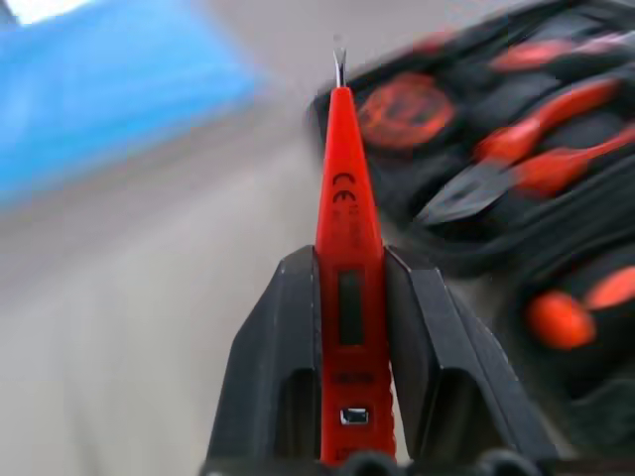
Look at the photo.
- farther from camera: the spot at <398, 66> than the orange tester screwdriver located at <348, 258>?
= yes
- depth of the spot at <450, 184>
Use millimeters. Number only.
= 169
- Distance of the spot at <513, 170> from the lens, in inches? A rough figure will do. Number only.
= 7
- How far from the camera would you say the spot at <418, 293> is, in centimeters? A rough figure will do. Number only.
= 7
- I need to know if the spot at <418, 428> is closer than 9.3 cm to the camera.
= yes
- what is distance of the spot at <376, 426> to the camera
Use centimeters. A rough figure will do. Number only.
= 8
